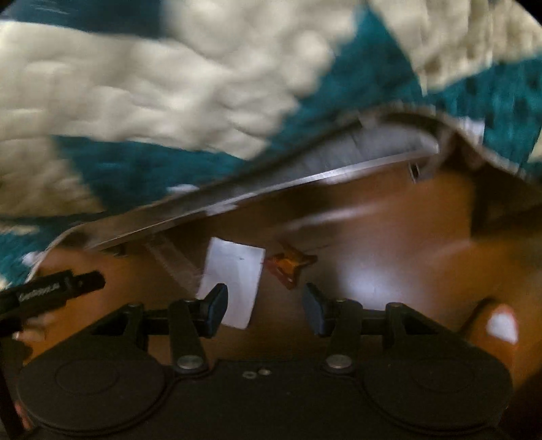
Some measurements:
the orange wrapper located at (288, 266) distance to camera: 34.7 cm
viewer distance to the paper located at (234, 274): 38.5 cm
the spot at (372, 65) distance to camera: 9.6 cm
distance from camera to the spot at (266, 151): 16.5 cm
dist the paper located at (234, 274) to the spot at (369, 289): 20.4 cm
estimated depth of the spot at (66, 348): 4.9 cm
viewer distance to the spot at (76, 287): 15.9 cm
